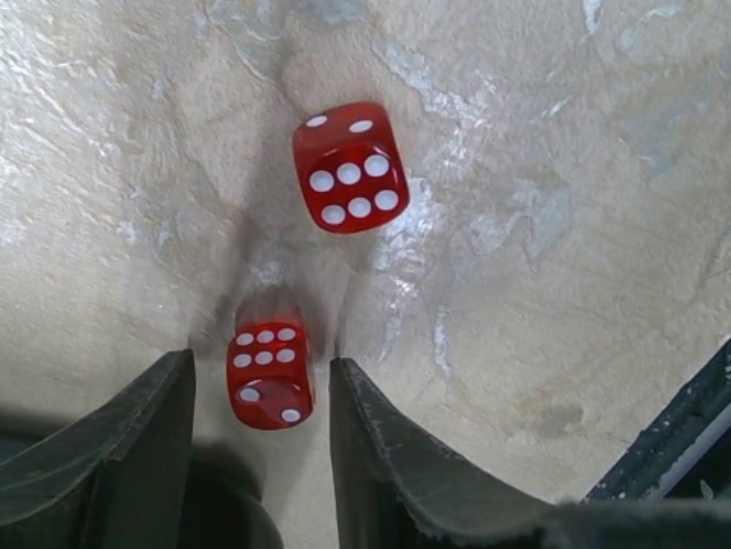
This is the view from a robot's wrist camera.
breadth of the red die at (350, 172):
17 millimeters
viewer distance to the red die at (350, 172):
109 millimeters
